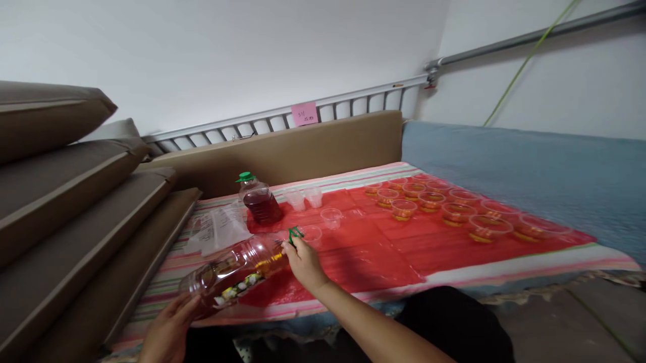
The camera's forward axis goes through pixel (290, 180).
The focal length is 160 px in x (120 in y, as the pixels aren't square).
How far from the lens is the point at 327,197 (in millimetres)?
706

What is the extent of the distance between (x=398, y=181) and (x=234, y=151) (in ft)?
2.60

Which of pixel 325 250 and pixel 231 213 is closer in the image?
pixel 325 250

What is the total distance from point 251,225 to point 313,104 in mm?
888

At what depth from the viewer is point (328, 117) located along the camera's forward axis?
956 millimetres

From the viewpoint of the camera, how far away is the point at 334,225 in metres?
0.55

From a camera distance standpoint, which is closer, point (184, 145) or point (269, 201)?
point (269, 201)

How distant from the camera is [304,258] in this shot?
0.950 ft

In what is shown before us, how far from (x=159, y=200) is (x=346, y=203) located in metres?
0.78

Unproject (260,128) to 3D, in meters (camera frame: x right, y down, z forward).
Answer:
(-0.182, -0.420, 0.966)

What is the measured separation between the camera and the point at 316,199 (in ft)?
2.13

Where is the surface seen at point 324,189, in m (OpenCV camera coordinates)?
(0.169, 0.062, 0.791)

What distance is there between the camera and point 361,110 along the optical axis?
95.0 cm

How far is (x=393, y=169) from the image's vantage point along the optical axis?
0.88 m

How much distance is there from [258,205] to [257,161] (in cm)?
40.3

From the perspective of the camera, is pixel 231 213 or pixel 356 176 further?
pixel 356 176

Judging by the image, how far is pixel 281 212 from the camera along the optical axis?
678 millimetres

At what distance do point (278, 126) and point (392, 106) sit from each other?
0.70 meters

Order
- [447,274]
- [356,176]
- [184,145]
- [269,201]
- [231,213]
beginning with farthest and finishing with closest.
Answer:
[184,145], [356,176], [231,213], [269,201], [447,274]

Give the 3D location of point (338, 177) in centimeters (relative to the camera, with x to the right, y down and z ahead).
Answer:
(26.3, -1.6, 87.1)

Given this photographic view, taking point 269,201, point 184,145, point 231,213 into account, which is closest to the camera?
point 269,201

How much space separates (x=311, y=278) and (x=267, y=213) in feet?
1.29

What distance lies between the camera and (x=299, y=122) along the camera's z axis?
0.94 m
